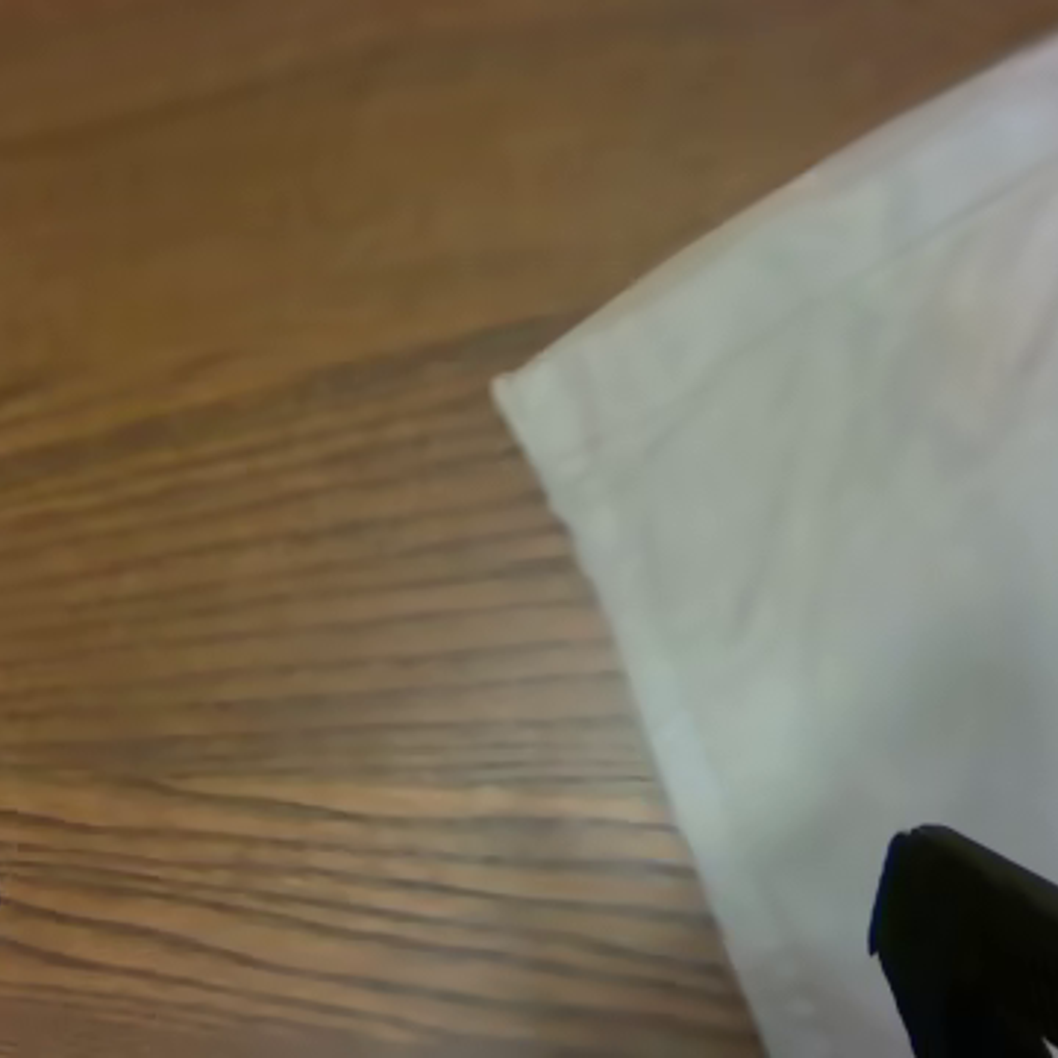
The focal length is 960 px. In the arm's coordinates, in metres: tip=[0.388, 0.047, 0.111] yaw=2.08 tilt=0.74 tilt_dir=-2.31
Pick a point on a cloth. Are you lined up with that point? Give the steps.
Cloth: pixel (953, 445)
Spot straight below the gripper: (592, 828)
Gap right in the image ≈ 0.082 m
Gap up in the image ≈ 0.080 m
Image right, in the arm's axes = (cos(yaw), sin(yaw)) = (cos(2.08), sin(2.08)) = (-0.487, 0.873)
Image up, in the arm's axes = (-sin(yaw), cos(yaw)) = (-0.873, -0.487)
Move = gap right · image right + gap up · image up = 0.082 · (-0.487, 0.873) + 0.080 · (-0.873, -0.487) = (-0.110, 0.033) m
Goal = tip + move = (0.388, 0.047) + (-0.110, 0.033) = (0.278, 0.080) m
Distance to move = √((-0.110)² + 0.033²) = 0.115 m
Lined up (within 0.02 m)? 0.115 ≥ 0.02, so no
